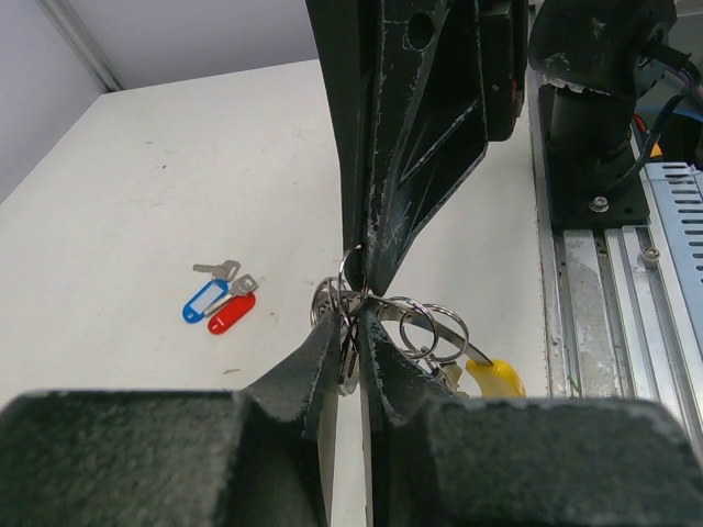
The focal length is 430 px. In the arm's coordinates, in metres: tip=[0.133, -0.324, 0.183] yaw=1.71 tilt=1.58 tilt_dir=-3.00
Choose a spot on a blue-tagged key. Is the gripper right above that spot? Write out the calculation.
Blue-tagged key: at (215, 290)
Going straight down, the gripper lands at: (352, 319)
Gap right in the image ≈ -0.172 m
Gap up in the image ≈ 0.155 m
Image right, in the arm's axes = (cos(yaw), sin(yaw)) = (cos(1.71), sin(1.71)) = (-0.139, 0.990)
Image up, in the arm's axes = (-sin(yaw), cos(yaw)) = (-0.990, -0.139)
Move = gap right × image right + gap up × image up = -0.172 × (-0.139, 0.990) + 0.155 × (-0.990, -0.139) = (-0.130, -0.192) m
Goal = tip + move = (0.133, -0.324) + (-0.130, -0.192) = (0.003, -0.516) m
Distance to move = √((-0.130)² + (-0.192)²) = 0.232 m
Lined up (within 0.02 m)? 0.232 ≥ 0.02, so no
